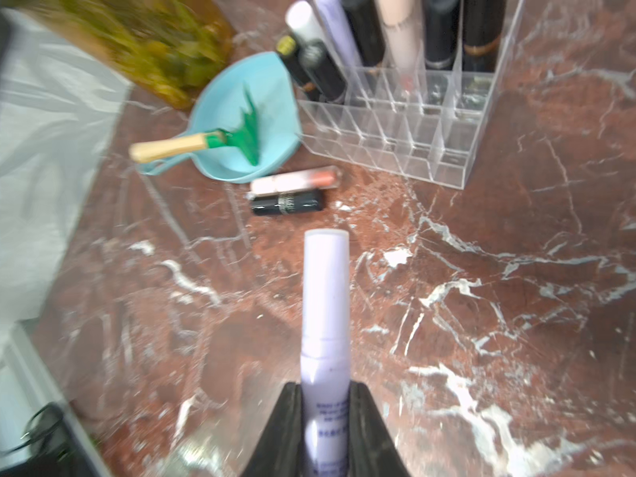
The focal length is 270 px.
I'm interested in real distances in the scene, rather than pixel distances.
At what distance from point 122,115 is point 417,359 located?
22.87 inches

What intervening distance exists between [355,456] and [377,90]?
0.701ft

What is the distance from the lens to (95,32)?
0.32 m

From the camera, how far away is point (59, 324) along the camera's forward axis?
0.44m

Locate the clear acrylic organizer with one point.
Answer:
(425, 157)

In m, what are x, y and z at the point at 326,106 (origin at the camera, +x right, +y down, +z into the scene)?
(0.008, -0.102, 0.224)

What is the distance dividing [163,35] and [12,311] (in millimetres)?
542

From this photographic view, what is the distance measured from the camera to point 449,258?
0.20m

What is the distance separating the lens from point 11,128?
44.0 cm

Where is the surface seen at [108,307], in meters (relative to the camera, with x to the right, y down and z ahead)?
(-0.297, 0.091, 0.387)

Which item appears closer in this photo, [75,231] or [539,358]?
[539,358]

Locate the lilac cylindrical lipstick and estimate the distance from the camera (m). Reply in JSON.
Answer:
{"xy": [326, 288], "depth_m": 0.089}

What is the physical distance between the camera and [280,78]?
0.31m

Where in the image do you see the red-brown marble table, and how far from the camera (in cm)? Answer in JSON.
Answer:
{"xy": [528, 310], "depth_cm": 17.1}

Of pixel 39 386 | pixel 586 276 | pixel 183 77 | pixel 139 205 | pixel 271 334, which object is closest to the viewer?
pixel 586 276

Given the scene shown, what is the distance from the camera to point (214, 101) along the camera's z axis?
13.56 inches

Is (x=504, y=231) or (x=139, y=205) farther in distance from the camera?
(x=139, y=205)

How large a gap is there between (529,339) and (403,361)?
0.268 ft

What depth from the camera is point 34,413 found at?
0.38m

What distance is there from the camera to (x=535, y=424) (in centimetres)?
15.9
